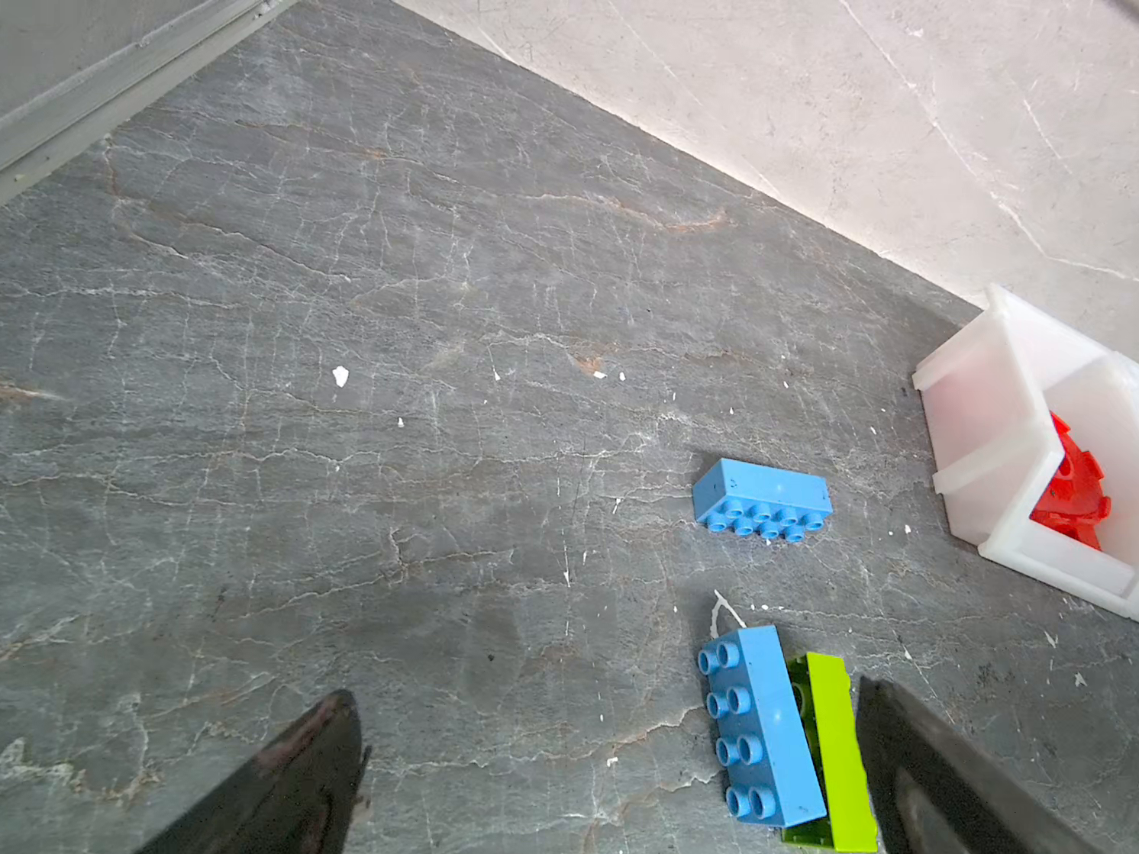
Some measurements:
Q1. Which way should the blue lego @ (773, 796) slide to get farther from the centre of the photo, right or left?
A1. right

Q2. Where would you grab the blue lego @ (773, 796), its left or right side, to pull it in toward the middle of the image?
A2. left

